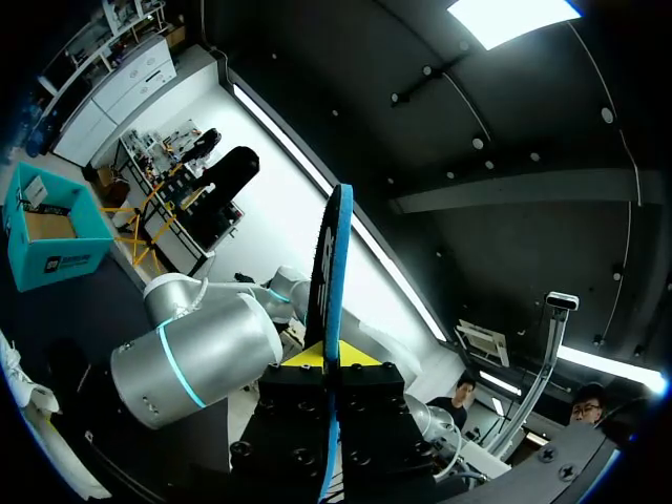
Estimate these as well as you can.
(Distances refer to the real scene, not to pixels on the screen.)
Measured point to point, the spot at pixel (432, 201) and the spot at pixel (322, 107) are 2.14 meters apart.
Seen from the camera, the spot at pixel (303, 134) lies at a depth of 2.82 meters.
The distance from the camera to the spot at pixel (243, 131) is 2.82 meters.
